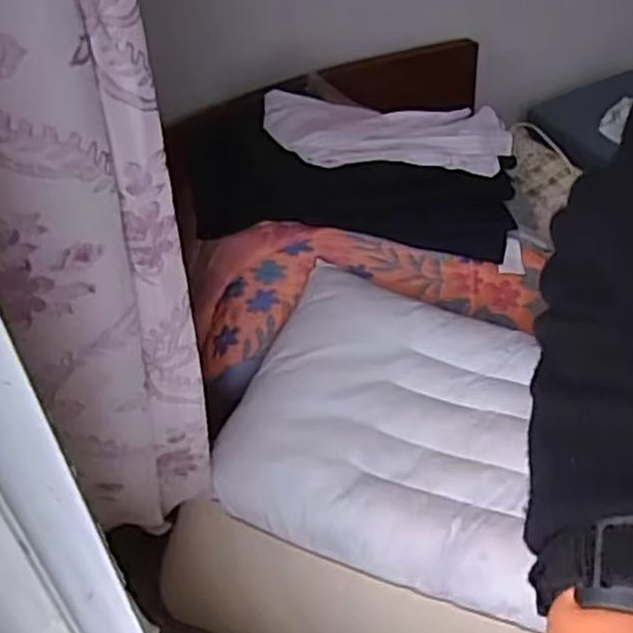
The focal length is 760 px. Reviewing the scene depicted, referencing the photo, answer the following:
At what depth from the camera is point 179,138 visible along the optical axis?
4.114ft

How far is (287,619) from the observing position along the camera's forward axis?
102.2 cm

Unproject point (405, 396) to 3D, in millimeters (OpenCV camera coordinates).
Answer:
(120, 105, 1025)

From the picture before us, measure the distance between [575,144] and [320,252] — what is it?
3.121 ft

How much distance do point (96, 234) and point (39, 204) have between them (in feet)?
0.160

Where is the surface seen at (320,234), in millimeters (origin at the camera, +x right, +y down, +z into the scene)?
(7, -130, 1193)

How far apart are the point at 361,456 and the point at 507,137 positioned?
23.89 inches

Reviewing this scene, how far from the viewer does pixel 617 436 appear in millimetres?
285

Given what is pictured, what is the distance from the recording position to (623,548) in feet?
0.878

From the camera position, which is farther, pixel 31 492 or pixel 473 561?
pixel 473 561

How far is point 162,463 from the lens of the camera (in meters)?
0.839

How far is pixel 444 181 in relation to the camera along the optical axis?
4.084 ft

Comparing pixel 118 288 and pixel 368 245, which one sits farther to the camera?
pixel 368 245

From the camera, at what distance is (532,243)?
4.267 ft

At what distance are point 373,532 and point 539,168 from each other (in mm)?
1104

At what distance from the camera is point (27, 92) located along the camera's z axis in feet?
1.431

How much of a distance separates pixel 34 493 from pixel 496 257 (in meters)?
0.949

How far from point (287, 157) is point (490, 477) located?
58.4cm

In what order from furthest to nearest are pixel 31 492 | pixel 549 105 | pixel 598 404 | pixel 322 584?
pixel 549 105
pixel 322 584
pixel 31 492
pixel 598 404

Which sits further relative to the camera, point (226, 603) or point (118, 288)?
point (226, 603)

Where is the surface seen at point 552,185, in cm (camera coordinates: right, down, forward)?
(55.7, -30.9, 173.2)

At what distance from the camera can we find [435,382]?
1028 mm

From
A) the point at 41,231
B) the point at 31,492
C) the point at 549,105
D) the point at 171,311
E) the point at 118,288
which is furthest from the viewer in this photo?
the point at 549,105
